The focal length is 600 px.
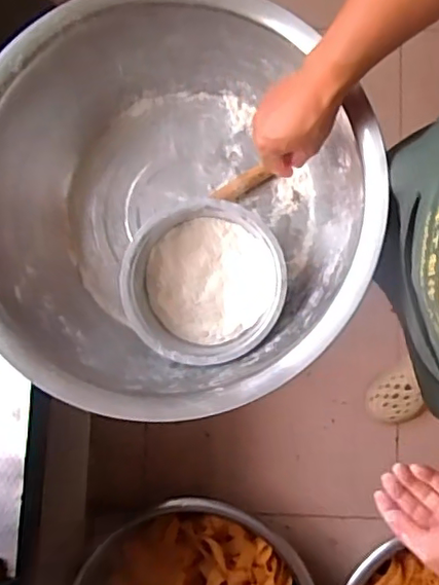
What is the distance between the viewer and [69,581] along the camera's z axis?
125.5 centimetres

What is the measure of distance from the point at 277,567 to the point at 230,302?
794mm

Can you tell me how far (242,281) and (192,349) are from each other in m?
0.104

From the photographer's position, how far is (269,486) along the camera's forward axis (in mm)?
1399

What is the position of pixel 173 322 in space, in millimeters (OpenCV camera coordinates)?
(-54, 34, 745)

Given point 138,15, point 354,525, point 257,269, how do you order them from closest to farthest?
point 138,15 < point 257,269 < point 354,525

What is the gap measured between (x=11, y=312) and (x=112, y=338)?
0.397 ft

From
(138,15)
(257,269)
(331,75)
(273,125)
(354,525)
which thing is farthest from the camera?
(354,525)

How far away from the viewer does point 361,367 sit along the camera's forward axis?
140.7 cm

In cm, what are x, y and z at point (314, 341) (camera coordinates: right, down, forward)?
(9.6, 4.8, 60.3)

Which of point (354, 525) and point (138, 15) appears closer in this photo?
point (138, 15)

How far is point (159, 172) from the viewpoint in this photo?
773 mm

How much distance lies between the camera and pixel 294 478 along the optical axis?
4.601 ft

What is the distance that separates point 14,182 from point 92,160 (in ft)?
0.409

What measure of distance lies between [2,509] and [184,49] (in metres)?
0.738

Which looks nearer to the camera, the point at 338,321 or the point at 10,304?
the point at 338,321

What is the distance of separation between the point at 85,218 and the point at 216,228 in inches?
7.04

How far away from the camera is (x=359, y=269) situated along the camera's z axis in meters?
0.600

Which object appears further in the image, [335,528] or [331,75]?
[335,528]

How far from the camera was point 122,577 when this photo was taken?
127.5 cm

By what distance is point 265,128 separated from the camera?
0.589 meters

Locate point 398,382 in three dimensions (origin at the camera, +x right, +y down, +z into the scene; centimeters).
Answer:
(40.2, 20.0, 133.1)

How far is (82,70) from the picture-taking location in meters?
0.697
